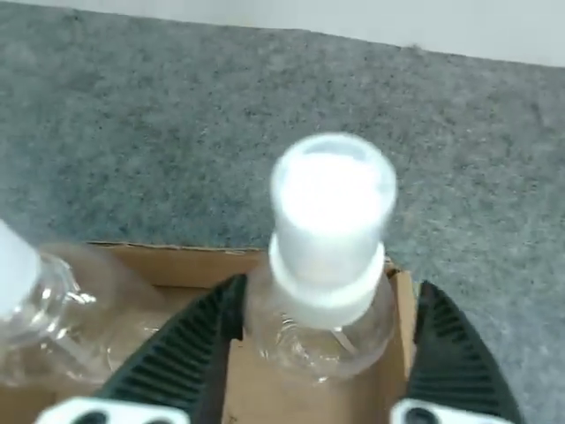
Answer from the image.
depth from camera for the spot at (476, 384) 8.3 centimetres
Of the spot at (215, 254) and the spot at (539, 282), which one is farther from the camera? The spot at (539, 282)
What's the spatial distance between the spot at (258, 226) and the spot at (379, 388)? 9.6 centimetres
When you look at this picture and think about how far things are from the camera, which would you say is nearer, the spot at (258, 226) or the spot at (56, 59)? The spot at (258, 226)
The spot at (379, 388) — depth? 17.4 centimetres
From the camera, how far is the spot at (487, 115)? 23.7 centimetres
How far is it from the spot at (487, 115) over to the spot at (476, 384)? 19.6 centimetres
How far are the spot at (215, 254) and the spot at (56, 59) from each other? 19.7 centimetres
